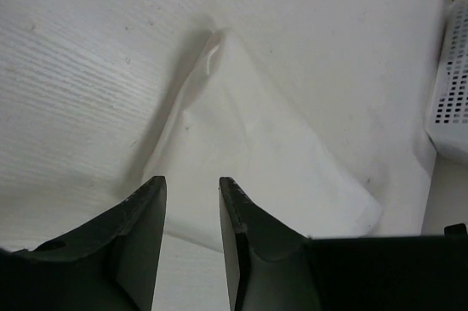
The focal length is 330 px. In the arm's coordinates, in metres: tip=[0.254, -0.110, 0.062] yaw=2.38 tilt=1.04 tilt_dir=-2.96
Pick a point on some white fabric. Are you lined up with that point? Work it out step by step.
White fabric: at (231, 126)
Going straight down, the gripper lands at: (128, 170)
Offset right in the image ≈ 0.085 m
Offset up in the image ≈ 0.022 m
Image right, in the arm's axes = (cos(yaw), sin(yaw)) = (cos(2.38), sin(2.38)) = (-0.724, 0.690)
Image up, in the arm's axes = (-sin(yaw), cos(yaw)) = (-0.690, -0.724)
Move = offset right · image right + offset up · image up = 0.085 · (-0.724, 0.690) + 0.022 · (-0.690, -0.724) = (-0.077, 0.043) m
Goal = tip + move = (0.254, -0.110) + (-0.077, 0.043) = (0.177, -0.067) m
Distance to move = √((-0.077)² + 0.043²) = 0.088 m
Lined up (within 0.02 m)? 0.088 ≥ 0.02, so no
